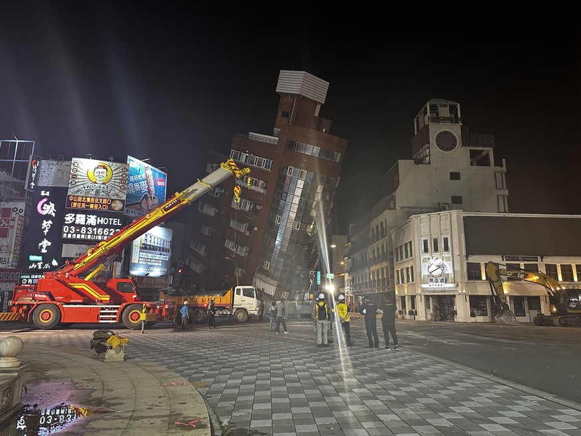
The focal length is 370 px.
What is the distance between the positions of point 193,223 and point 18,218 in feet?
90.9

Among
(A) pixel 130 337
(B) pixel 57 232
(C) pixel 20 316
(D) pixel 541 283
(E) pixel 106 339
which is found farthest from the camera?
(B) pixel 57 232

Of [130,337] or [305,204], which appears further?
[305,204]

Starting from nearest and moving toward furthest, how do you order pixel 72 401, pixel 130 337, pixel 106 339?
1. pixel 72 401
2. pixel 106 339
3. pixel 130 337

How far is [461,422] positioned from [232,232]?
50955mm

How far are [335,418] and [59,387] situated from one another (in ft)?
18.4

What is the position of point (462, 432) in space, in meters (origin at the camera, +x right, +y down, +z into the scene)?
(2.36, 2.94, 5.10)

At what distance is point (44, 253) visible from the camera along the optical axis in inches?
1844

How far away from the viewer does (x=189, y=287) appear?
6456cm

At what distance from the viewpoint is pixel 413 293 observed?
43.8m

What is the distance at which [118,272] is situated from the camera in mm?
49625

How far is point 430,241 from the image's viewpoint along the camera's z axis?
4259 centimetres

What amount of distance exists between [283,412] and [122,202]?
165ft

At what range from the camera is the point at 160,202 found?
5831cm

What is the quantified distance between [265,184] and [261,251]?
9370 mm

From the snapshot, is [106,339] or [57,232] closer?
[106,339]

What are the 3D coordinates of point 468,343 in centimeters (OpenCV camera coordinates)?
(825, 582, 1722)

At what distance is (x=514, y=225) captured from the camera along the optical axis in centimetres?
4200

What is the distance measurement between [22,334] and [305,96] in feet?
155

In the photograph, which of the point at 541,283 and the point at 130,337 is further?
the point at 541,283

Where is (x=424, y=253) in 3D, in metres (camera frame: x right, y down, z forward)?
(15.35, 4.10, 42.50)

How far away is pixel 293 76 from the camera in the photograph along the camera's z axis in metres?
56.7

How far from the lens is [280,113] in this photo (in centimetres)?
5753
